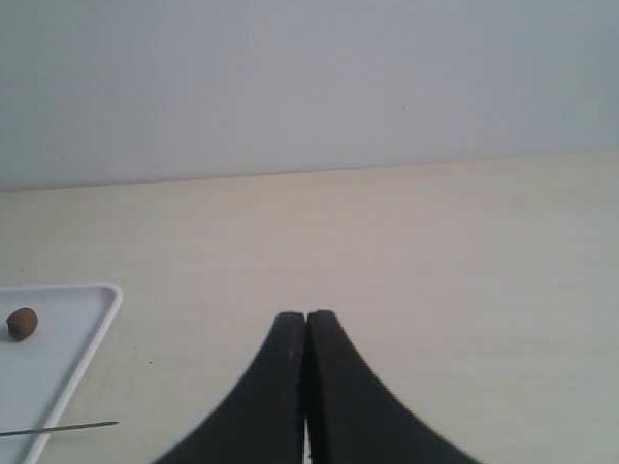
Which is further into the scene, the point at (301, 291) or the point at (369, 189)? point at (369, 189)
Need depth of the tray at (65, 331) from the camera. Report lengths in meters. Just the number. 0.441
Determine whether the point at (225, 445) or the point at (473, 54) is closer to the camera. point at (225, 445)
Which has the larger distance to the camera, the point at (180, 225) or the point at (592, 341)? point at (180, 225)
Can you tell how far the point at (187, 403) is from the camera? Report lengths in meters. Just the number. 0.367
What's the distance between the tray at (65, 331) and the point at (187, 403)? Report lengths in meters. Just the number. 0.148
